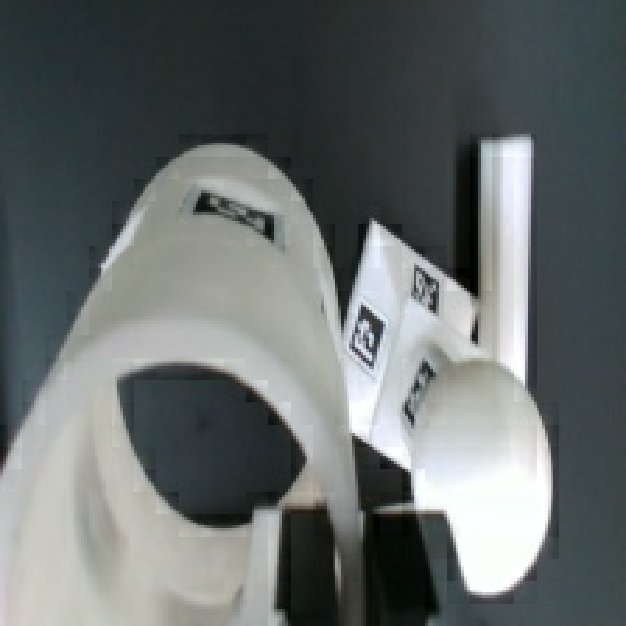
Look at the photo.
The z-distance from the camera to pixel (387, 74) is 0.303 m.
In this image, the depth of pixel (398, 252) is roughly 0.306 m.
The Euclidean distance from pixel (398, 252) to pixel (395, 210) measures 0.019 m.
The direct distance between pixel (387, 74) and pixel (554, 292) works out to 0.159 m.
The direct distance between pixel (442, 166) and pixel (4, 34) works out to 0.289 m.
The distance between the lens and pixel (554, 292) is 0.335 m.
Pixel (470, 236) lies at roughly 0.322 m from the camera.
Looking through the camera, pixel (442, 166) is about 0.314 m away.
